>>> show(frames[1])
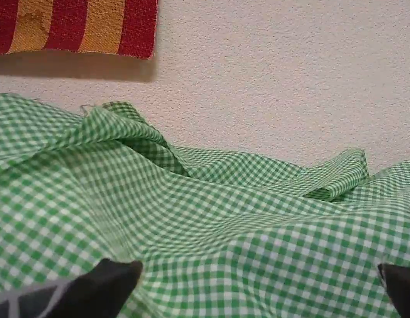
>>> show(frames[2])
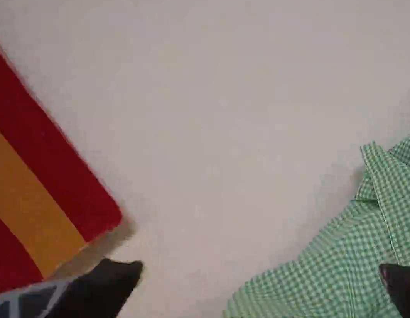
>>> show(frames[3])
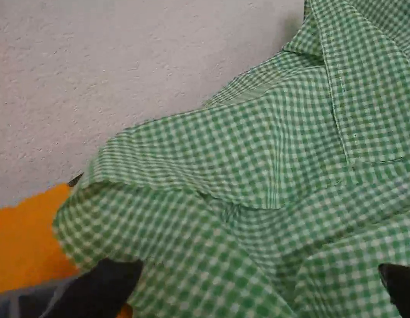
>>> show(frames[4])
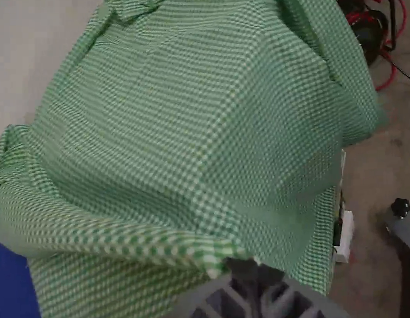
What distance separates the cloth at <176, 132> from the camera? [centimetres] 33.4 cm
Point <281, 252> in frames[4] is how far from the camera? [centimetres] 34.8 cm
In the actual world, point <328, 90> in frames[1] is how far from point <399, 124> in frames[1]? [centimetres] 11.6 cm
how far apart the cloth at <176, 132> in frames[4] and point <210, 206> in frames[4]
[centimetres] 8.1 cm
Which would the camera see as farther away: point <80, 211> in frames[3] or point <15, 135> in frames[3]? point <15, 135> in frames[3]
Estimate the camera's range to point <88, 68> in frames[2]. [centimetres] 37.7 cm
